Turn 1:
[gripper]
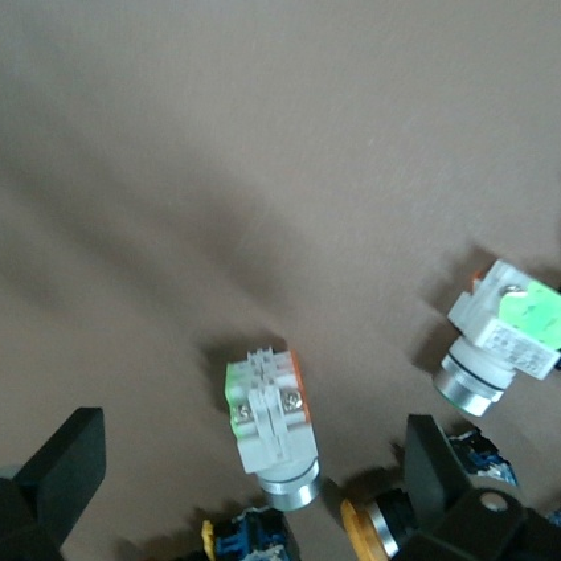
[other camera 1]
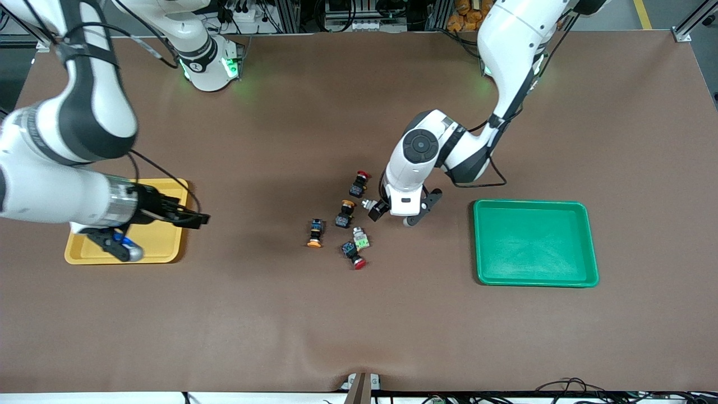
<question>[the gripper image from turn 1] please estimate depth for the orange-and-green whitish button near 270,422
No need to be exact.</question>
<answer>0.20 m</answer>
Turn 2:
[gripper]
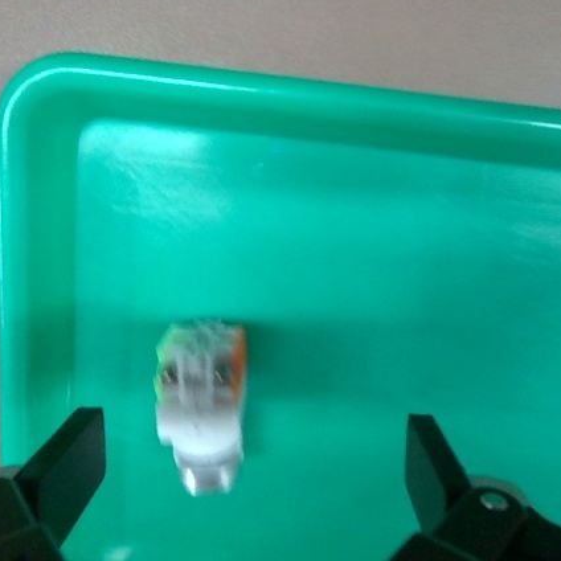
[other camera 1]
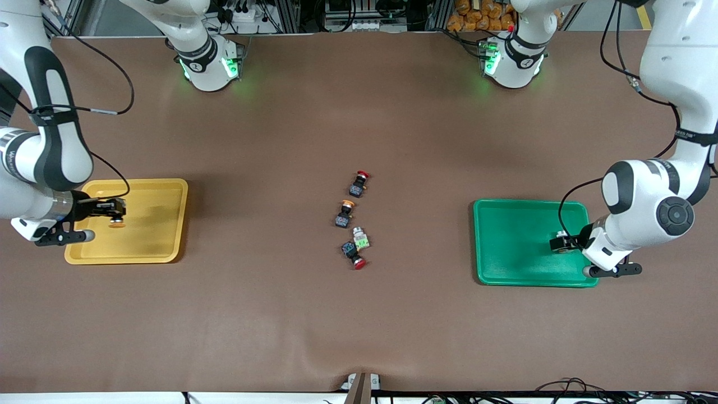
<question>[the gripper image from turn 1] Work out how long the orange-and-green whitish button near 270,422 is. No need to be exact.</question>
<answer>0.07 m</answer>
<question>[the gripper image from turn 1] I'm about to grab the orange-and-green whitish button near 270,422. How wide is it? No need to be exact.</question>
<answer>0.03 m</answer>
